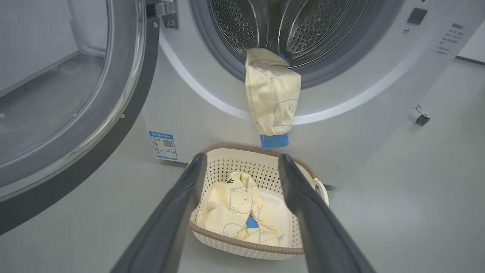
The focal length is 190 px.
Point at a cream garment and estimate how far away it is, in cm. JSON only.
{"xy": [273, 82], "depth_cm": 36.8}
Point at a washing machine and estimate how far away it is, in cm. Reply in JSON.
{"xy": [371, 59], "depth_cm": 33.3}
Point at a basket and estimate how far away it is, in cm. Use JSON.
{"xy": [250, 160], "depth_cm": 50.0}
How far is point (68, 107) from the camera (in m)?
0.214
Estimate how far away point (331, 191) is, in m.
0.578
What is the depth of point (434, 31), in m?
0.279
